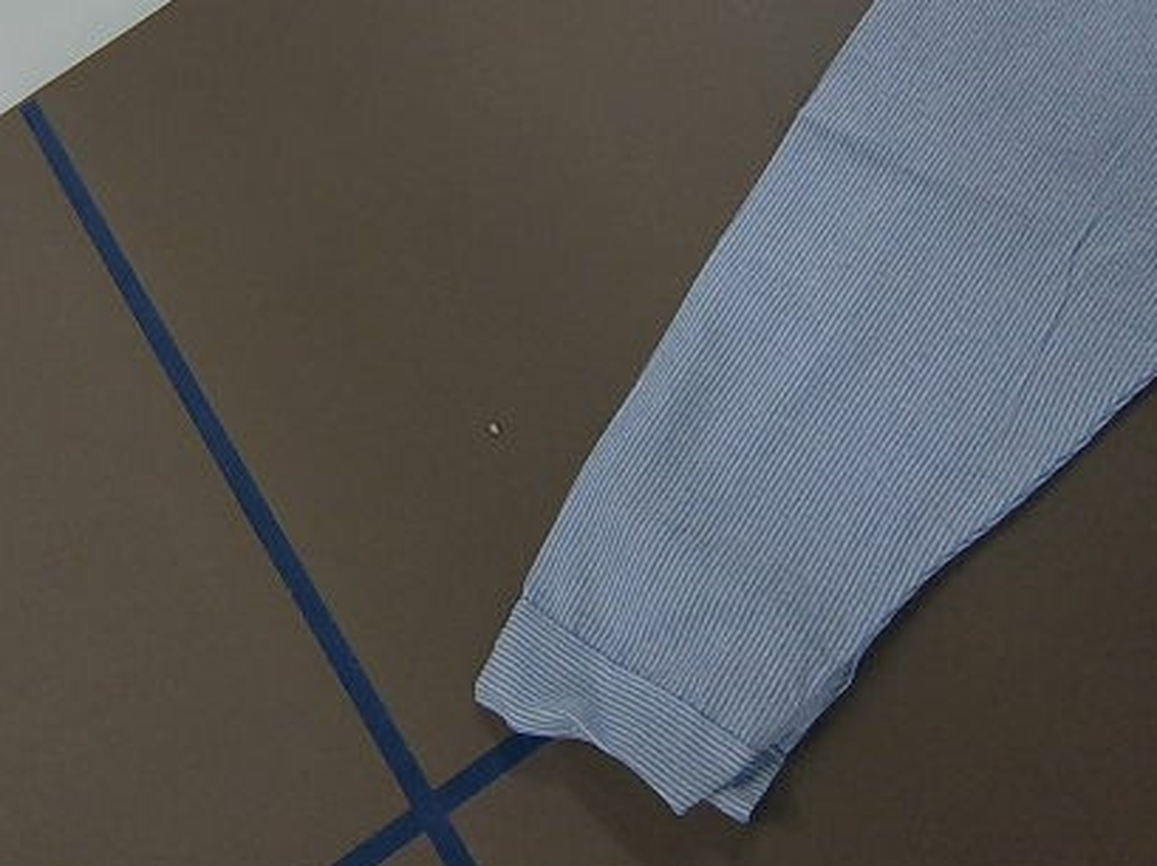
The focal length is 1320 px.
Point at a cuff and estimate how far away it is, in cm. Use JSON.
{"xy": [652, 717], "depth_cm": 48.9}
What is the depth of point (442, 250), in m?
0.592
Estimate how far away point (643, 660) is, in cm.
50.5
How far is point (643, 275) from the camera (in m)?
0.569
